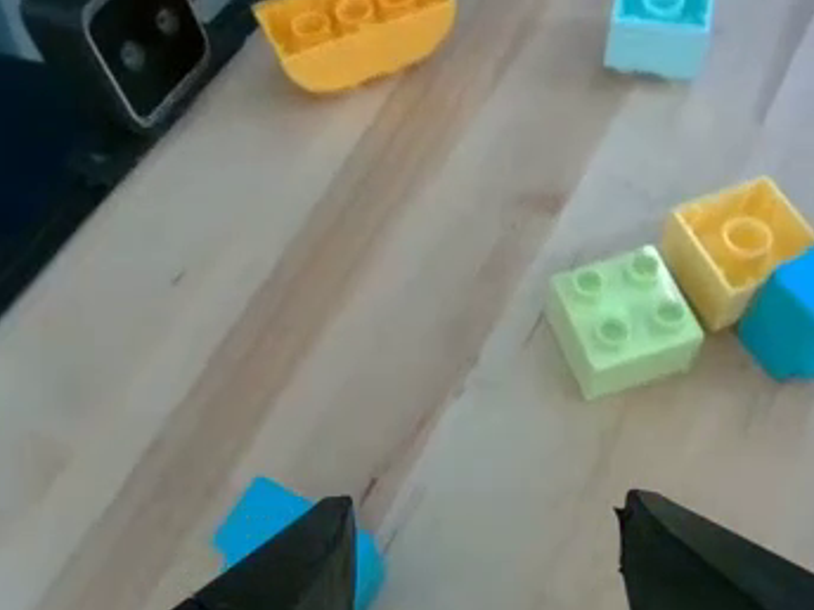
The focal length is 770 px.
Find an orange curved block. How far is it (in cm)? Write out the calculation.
Position in the image: (349, 31)
Endpoints: (268, 39), (443, 39)
Span in the image = 443 - 268 = 175 px
Actual span ≈ 6.1 cm
Depth = focal length · actual span / span in the image = 770 · 6.1 / 175 = 26.8 cm
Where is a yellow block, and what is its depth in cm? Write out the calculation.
Position in the image: (737, 232)
Endpoints: (682, 285), (786, 199)
Span in the image = √((786 - 682)² + (285 - 199)²) = 135 px
Actual span ≈ 3.7 cm
Depth = focal length · actual span / span in the image = 770 · 3.7 / 135 = 21.1 cm
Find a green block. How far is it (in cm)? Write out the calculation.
Position in the image: (621, 320)
Endpoints: (558, 343), (684, 301)
Span in the image = √((684 - 558)² + (343 - 301)²) = 133 px
Actual span ≈ 3.5 cm
Depth = focal length · actual span / span in the image = 770 · 3.5 / 133 = 20.3 cm
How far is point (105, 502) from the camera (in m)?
0.211
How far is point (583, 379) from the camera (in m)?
0.214
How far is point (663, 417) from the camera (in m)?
0.214
